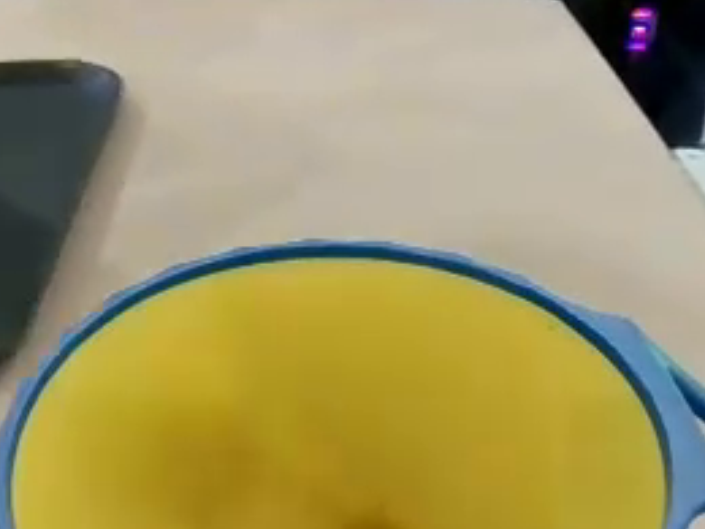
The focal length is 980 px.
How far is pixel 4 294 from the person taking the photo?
0.387 m

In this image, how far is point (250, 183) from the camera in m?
0.486

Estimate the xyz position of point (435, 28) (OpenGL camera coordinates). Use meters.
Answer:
(0.061, 0.174, -0.709)

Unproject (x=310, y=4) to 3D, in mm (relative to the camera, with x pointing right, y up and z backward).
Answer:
(-33, 204, -752)

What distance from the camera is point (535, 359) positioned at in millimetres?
124

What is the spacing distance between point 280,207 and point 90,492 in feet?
1.145

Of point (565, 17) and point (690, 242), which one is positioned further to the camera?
point (565, 17)

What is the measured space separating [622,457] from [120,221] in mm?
367

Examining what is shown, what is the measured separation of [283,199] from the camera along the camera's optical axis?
18.57 inches

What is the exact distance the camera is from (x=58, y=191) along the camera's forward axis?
1.522ft

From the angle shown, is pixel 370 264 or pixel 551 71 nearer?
pixel 370 264

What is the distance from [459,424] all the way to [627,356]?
0.098ft

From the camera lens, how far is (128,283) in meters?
0.404

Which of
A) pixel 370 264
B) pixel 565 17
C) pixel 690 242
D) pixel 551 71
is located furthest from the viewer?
pixel 565 17

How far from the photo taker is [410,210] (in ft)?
1.526

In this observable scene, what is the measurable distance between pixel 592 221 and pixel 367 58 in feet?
0.784

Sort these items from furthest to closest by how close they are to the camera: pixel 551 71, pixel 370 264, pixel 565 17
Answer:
1. pixel 565 17
2. pixel 551 71
3. pixel 370 264

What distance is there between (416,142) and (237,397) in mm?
412

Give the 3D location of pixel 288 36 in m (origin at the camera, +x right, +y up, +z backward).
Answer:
(-0.045, 0.162, -0.683)

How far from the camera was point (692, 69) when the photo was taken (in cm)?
249.6

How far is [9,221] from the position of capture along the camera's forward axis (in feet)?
1.441

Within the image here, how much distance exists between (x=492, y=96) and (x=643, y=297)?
22.6 cm

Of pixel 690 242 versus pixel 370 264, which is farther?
pixel 690 242
